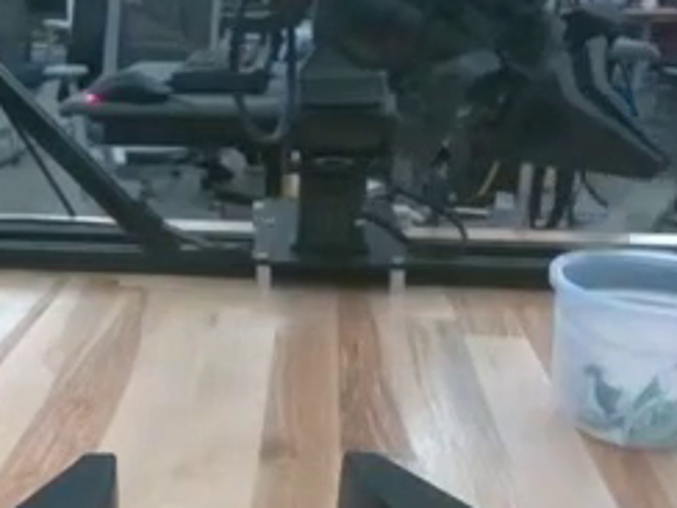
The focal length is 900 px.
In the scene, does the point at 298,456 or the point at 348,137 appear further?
the point at 348,137

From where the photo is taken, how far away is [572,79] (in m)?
0.501

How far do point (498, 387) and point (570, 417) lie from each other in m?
0.052

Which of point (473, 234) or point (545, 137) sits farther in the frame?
point (473, 234)

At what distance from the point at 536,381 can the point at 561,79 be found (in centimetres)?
20.5

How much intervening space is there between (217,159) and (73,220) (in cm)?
47.1

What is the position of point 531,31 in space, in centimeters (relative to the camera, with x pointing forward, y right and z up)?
(50.3, 9.4, 11.2)

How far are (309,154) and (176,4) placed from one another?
2.712 meters

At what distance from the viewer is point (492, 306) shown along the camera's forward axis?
735 mm

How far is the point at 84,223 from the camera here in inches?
32.08

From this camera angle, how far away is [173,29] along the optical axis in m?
3.266

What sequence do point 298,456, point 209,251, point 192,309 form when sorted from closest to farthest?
point 298,456 → point 192,309 → point 209,251

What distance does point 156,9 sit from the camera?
324.4 centimetres

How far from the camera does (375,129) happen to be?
0.714 m

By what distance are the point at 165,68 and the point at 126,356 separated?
965 mm

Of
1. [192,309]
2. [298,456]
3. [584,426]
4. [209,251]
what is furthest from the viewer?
[209,251]

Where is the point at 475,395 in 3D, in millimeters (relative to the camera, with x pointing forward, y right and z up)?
(583, 82, -88)

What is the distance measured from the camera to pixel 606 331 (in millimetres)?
512

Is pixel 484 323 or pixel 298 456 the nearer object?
pixel 298 456

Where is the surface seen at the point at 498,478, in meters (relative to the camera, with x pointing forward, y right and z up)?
(0.487, 0.080, -0.117)

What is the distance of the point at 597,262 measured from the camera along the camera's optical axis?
1.871 ft

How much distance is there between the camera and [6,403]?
1.697 feet

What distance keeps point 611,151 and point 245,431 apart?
240 mm
